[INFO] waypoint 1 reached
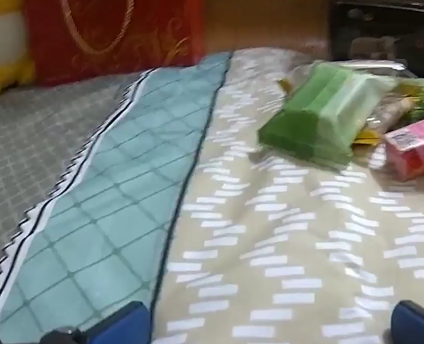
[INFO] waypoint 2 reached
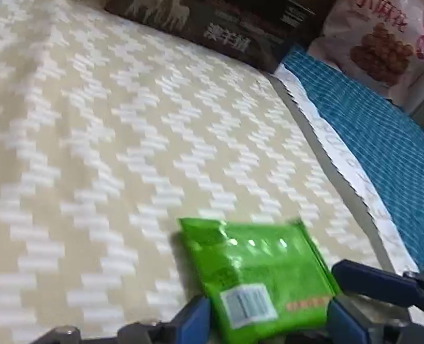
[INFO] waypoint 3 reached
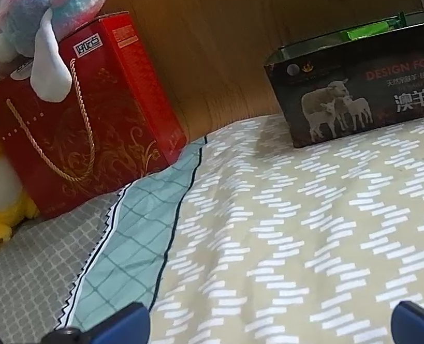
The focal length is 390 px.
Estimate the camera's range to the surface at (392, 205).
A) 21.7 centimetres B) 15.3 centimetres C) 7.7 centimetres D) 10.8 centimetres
A
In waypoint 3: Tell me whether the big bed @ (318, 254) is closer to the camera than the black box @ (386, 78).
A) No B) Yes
B
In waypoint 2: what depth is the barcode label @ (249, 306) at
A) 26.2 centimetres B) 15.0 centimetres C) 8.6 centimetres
B
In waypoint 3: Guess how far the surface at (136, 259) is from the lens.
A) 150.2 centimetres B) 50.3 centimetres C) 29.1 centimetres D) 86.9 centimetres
C
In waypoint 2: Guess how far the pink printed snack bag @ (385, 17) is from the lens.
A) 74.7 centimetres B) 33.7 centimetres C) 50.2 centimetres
C
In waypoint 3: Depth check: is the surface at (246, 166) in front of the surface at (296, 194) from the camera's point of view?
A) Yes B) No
B
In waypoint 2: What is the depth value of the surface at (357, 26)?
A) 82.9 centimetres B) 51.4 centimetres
B
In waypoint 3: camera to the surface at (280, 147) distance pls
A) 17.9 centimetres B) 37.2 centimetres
B
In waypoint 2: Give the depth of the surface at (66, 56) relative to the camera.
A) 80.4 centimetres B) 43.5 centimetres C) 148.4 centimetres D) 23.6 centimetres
D
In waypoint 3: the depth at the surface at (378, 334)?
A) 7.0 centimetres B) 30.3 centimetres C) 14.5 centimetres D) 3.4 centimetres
C
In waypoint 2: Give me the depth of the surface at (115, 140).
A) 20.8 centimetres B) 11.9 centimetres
A
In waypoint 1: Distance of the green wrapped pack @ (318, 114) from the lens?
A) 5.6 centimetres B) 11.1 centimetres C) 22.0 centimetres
C
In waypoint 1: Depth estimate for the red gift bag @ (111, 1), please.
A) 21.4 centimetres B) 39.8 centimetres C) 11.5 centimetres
B
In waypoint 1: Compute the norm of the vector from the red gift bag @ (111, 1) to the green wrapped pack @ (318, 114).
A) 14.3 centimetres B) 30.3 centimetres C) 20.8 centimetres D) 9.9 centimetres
B
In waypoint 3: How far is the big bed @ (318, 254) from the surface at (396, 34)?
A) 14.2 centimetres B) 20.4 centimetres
B
